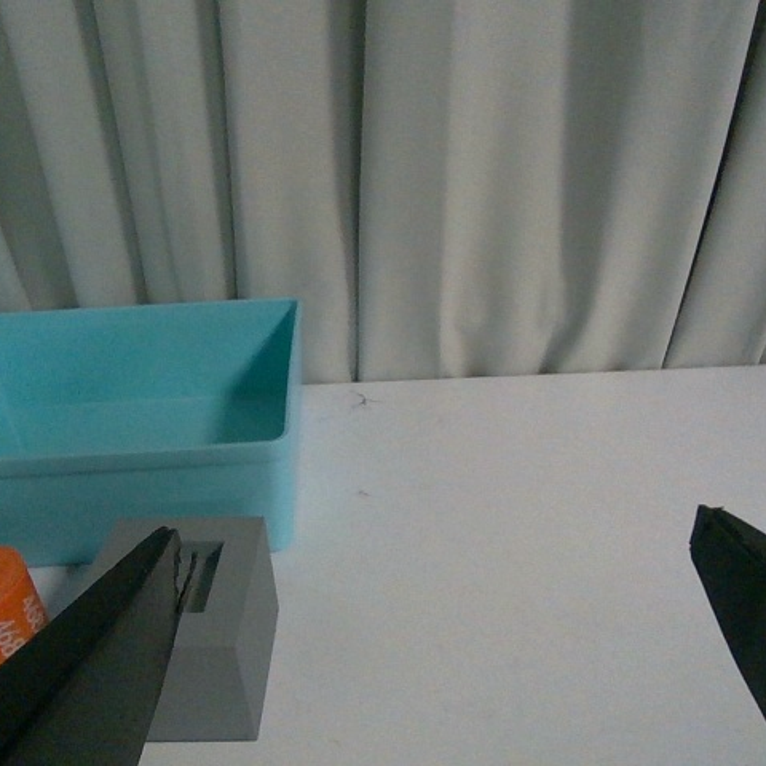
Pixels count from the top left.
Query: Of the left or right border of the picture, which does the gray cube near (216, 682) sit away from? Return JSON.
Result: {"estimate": "right"}
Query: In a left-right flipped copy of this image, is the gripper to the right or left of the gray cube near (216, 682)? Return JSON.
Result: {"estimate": "left"}
